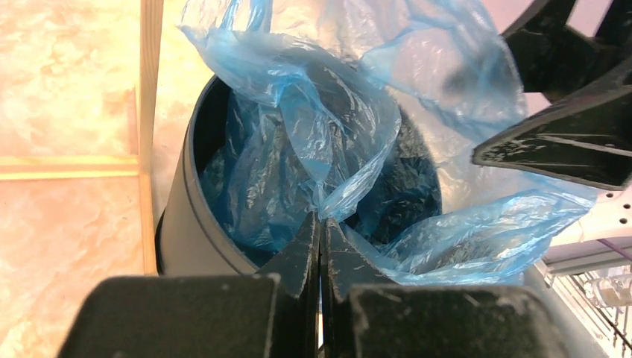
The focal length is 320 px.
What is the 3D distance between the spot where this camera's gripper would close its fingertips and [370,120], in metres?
0.086

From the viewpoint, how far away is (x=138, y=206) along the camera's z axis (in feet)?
1.357

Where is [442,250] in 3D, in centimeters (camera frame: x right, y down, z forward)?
(8.5, 5.0, 22.5)

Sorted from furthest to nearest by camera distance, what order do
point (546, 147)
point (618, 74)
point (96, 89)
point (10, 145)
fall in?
1. point (96, 89)
2. point (10, 145)
3. point (546, 147)
4. point (618, 74)

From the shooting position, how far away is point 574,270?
747 mm

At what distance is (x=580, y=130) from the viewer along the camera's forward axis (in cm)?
17.2

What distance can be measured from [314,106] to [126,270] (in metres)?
0.329

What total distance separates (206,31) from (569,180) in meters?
0.230

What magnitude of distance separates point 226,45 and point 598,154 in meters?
0.222

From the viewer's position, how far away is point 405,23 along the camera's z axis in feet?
0.678

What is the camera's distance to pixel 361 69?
21.2cm

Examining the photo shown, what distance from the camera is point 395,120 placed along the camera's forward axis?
0.205 metres

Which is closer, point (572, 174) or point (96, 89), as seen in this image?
point (572, 174)

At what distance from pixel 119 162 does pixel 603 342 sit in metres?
1.035

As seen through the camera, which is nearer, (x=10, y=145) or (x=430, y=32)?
(x=430, y=32)

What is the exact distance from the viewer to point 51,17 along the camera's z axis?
1.530 ft

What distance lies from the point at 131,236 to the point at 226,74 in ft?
0.990

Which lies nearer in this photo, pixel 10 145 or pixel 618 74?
pixel 618 74

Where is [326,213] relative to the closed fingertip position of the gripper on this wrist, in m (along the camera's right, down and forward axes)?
(0.002, -0.004, -0.003)

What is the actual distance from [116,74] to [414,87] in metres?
0.459

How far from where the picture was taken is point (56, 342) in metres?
0.324

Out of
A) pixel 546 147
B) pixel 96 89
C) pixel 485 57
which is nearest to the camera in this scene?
pixel 546 147

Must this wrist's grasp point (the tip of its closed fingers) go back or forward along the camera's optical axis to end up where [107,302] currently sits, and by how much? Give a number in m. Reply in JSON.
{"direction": "back", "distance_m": 0.117}

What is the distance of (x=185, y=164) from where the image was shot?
20.8cm

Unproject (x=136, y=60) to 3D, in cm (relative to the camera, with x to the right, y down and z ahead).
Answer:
(-29.0, -18.7, 50.1)

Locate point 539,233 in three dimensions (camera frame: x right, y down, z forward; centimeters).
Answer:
(14.9, 3.7, 21.7)

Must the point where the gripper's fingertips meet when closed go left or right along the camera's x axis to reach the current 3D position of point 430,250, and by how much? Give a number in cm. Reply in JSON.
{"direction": "right", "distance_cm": 7.7}
